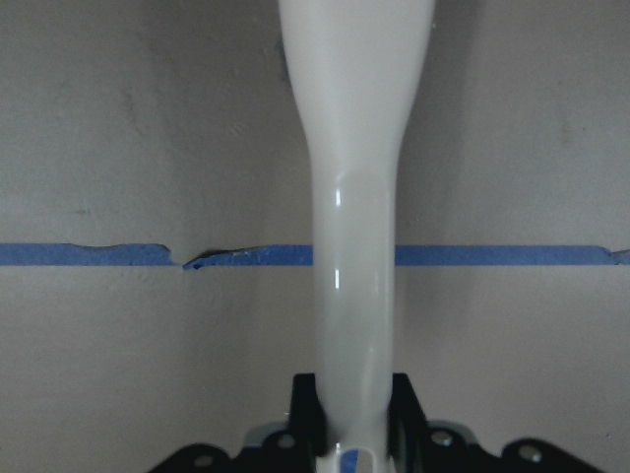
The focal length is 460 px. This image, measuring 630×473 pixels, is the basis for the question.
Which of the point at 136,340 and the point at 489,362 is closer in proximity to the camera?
the point at 136,340

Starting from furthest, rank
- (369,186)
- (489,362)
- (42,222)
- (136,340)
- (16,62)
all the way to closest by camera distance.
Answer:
(489,362), (136,340), (42,222), (16,62), (369,186)

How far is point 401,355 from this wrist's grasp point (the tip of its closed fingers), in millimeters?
64

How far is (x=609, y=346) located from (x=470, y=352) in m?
0.07

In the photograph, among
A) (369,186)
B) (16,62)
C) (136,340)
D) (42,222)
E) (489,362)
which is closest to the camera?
(369,186)

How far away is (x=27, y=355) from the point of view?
0.20 meters

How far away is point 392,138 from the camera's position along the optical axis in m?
0.12

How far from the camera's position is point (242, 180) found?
0.17m

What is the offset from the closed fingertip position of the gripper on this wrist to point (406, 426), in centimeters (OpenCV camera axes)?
(1.2, -0.6, -3.5)

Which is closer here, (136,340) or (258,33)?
(258,33)

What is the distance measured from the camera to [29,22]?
0.15m

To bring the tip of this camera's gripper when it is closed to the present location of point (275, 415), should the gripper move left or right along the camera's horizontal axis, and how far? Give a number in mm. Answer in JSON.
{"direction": "left", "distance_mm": 33}

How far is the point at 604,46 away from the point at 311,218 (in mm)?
124

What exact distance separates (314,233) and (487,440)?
0.19 metres

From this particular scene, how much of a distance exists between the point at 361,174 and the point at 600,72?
0.377ft

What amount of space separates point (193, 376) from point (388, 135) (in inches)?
6.06

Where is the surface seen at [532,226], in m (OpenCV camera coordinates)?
(0.091, -0.005, 0.194)

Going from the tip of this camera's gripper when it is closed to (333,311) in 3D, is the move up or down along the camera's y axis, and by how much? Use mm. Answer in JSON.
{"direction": "up", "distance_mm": 38}

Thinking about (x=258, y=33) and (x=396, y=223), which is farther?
(x=396, y=223)

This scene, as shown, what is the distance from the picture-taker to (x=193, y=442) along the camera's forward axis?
0.23 metres

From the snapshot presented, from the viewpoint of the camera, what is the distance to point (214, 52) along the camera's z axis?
0.506 ft

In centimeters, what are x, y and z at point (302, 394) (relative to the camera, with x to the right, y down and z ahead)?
(-0.4, 4.8, 14.0)

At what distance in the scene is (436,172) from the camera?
17.9 centimetres

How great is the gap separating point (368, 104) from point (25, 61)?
11.9 centimetres

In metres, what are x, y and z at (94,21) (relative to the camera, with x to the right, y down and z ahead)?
(-0.072, -0.070, 0.147)

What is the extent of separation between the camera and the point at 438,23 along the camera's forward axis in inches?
6.11

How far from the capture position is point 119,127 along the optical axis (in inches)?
6.39
